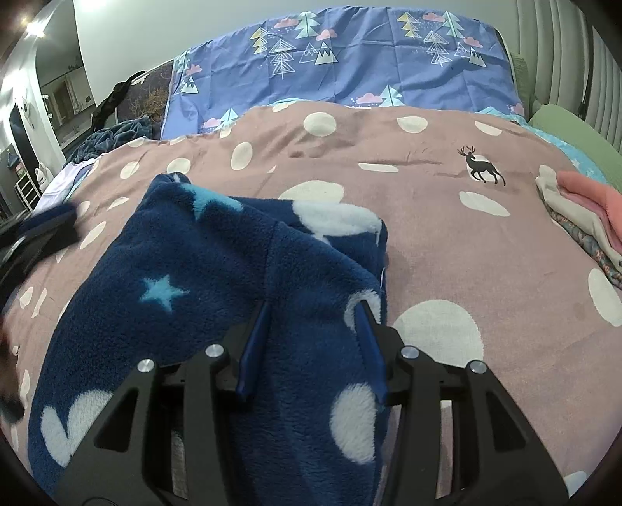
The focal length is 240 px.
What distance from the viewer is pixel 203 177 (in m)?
0.496

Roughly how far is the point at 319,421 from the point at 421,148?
448 millimetres

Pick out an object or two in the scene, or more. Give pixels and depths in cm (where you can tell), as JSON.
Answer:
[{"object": "dark blue fleece garment", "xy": [194, 273], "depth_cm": 12.0}, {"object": "green cushion", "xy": [575, 136]}, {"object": "pink dotted bedspread", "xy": [467, 253], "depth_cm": 15.9}, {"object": "blue pillow", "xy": [350, 58], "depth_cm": 64.9}]

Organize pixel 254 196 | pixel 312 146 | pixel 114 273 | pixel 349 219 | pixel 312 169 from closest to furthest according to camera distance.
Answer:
pixel 114 273 < pixel 349 219 < pixel 254 196 < pixel 312 169 < pixel 312 146

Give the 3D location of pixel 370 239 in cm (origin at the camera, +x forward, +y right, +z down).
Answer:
(14.6, 3.6, -0.5)

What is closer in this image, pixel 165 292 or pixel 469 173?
pixel 165 292

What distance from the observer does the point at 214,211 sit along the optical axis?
0.145 metres

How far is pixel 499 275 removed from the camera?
0.454 feet

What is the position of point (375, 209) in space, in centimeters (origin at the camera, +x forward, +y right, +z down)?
(20.7, 5.6, -3.4)

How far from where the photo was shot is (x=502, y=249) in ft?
0.507

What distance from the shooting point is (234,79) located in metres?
0.741

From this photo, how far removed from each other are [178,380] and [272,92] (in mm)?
923

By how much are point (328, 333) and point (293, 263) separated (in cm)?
4.2

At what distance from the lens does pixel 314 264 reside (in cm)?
12.6

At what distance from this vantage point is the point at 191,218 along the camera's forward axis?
0.470 ft

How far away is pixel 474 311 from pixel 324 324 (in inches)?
4.09

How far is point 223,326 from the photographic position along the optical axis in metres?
0.104

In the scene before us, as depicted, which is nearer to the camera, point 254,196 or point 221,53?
point 254,196
